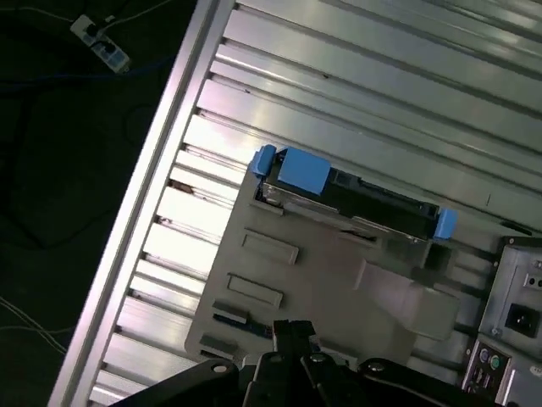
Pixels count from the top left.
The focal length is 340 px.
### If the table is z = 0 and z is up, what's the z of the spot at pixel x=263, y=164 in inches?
It's 6.4 in up.

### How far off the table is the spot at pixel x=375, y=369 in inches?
It's 9.3 in up.

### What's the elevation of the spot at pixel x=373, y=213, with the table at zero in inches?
Its height is 6.1 in.

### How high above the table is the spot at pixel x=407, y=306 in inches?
It's 5.5 in up.

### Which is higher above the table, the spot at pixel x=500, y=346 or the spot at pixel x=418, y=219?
It's the spot at pixel x=418, y=219.

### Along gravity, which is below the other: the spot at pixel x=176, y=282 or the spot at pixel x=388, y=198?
The spot at pixel x=176, y=282 is lower.

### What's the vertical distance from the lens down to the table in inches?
The camera is at 13.7 in.

